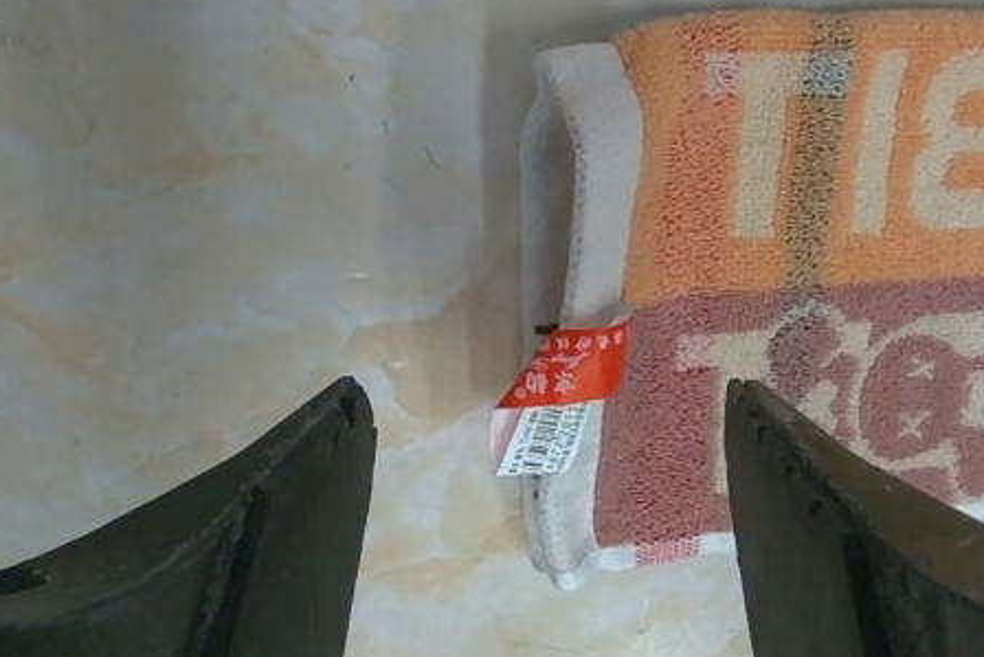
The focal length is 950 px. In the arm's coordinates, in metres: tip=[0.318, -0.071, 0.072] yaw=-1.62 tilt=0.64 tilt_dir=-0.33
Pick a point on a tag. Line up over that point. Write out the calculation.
Tag: at (561, 394)
Where the gripper would land: (494, 307)
Gap right in the picture ~ 0.011 m
Gap up in the picture ~ -0.012 m
Picture right, in the arm's axes = (cos(yaw), sin(yaw)) = (cos(-1.62), sin(-1.62)) = (-0.049, -0.999)
Picture up, in the arm's axes = (-sin(yaw), cos(yaw)) = (0.999, -0.049)
Move = gap right * picture right + gap up * picture up = 0.011 * (-0.049, -0.999) + (-0.012) * (0.999, -0.049) = (-0.013, -0.010) m
Goal = tip + move = (0.318, -0.071) + (-0.013, -0.010) = (0.305, -0.081) m
Length of the move = sqrt((-0.013)**2 + (-0.010)**2) = 0.016 m
Already lined up (within 0.02 m)? 0.016 < 0.02, so yes
